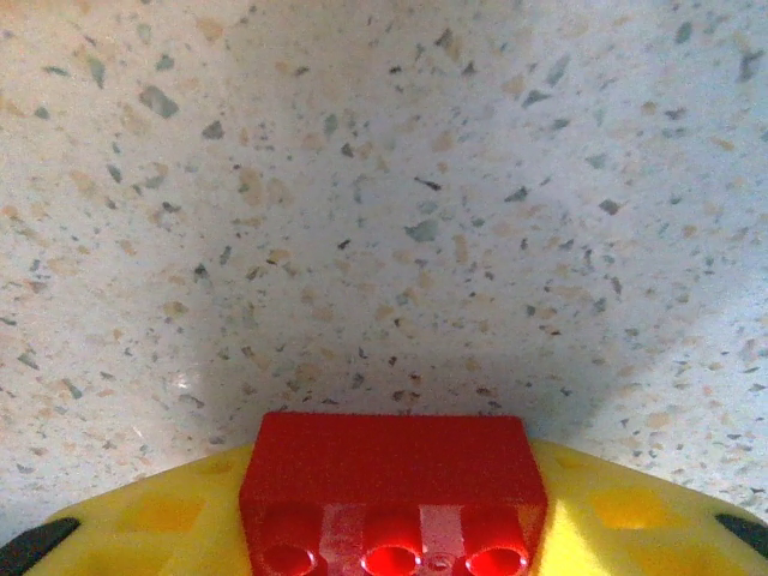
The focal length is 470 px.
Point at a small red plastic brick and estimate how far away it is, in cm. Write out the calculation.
Position in the image: (348, 495)
Edge pixels: (240, 494), (545, 494)
Span in pixels = 545 - 240 = 305 px
Real span ≈ 4.7 cm
Distance from the camera = focal length * real span / span in pixels = 470 * 4.7 / 305 = 7.2 cm
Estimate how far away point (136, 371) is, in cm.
8.4
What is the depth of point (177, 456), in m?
0.09
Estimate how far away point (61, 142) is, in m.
0.07
